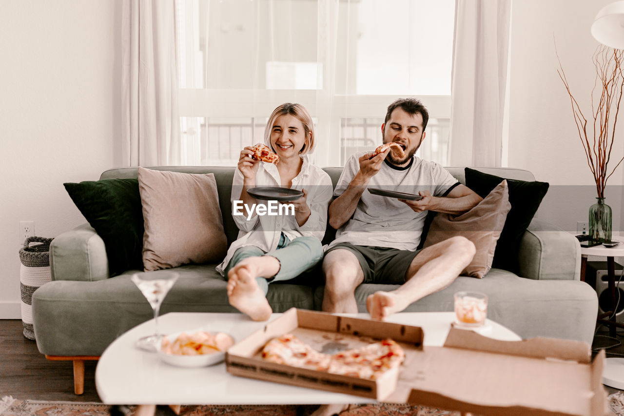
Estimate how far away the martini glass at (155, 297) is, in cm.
116.9
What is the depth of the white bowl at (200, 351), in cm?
102.3
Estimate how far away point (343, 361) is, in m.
0.992
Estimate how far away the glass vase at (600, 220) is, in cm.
227.7
